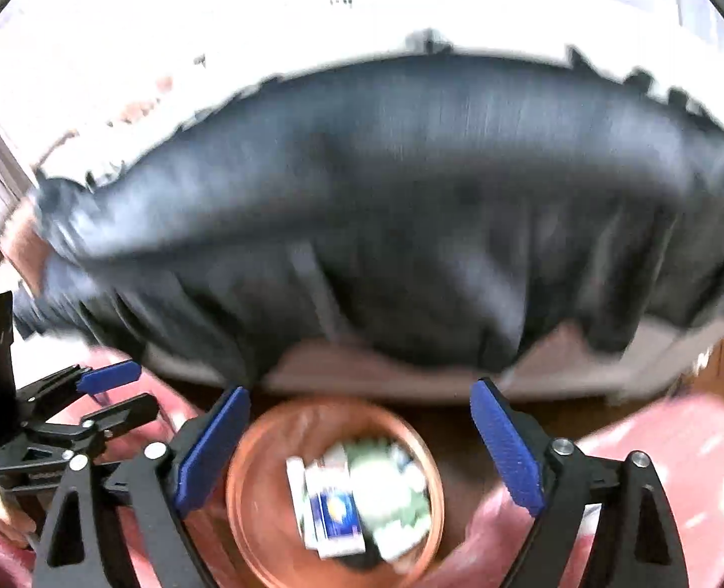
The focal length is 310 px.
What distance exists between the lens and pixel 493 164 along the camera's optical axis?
0.349 feet

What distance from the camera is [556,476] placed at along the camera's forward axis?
0.06 meters

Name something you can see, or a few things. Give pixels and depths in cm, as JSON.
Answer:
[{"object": "blue box", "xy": [337, 513], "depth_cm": 29.5}]

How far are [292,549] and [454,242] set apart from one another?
413 millimetres

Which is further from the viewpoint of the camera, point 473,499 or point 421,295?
point 473,499

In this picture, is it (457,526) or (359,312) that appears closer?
(359,312)

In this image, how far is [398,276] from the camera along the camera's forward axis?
0.530 feet

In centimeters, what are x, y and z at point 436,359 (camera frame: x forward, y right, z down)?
(21.5, 5.4, 4.7)

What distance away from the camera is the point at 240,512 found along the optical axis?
10.82 inches

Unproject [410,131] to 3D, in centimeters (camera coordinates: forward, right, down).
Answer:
(10.4, 1.8, -6.1)

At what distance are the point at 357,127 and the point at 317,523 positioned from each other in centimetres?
37.9

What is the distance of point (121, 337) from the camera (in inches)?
12.40

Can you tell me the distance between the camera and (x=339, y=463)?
1.256 feet

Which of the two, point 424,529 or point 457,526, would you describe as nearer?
point 424,529

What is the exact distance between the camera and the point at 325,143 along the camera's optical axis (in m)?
0.11

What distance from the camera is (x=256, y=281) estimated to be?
0.18 m

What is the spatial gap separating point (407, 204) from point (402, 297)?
0.204 feet

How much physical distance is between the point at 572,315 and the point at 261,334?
0.25 meters
